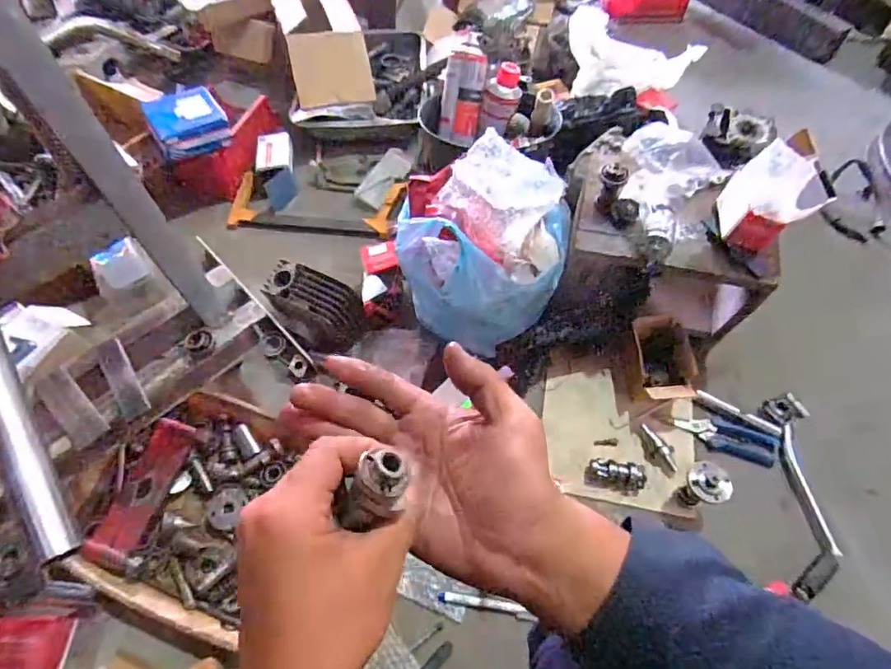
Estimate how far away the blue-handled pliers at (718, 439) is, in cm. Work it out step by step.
Opposite edges: (671, 420), (778, 455)
Actual span across the view ≈ 17.3 cm
Apparent span = √((778 - 671)² + (455 - 420)²) = 113 px
Focal length ≈ 520 px
Distance = focal length · actual span / apparent span = 520 · 17.3 / 113 = 79.6 cm
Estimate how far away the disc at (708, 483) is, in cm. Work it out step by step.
Opposite edges: (675, 492), (733, 492)
Actual span across the view ≈ 7.9 cm
Apparent span = 733 - 675 = 58 px
Distance = focal length · actual span / apparent span = 520 · 7.9 / 58 = 70.8 cm
